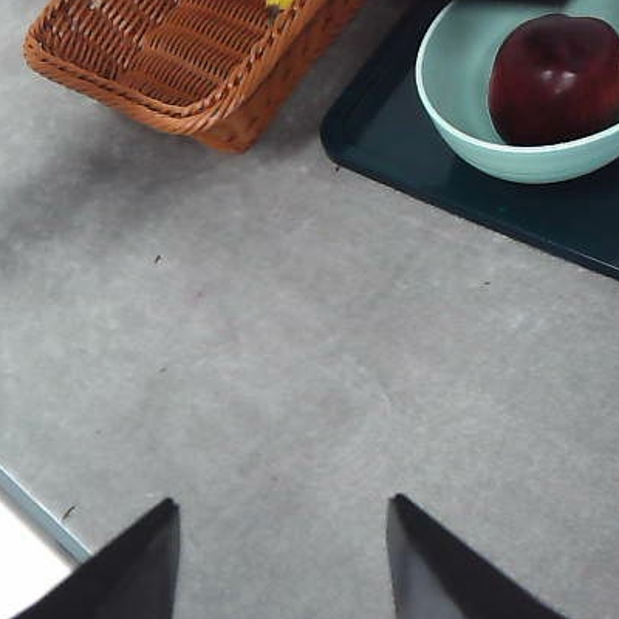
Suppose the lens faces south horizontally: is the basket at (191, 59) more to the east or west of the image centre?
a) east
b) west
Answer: a
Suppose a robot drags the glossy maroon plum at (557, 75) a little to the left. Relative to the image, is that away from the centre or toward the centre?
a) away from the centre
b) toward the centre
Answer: b
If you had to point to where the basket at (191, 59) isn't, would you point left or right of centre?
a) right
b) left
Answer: a
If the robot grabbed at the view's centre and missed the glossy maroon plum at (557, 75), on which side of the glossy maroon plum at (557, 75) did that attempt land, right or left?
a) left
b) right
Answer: a
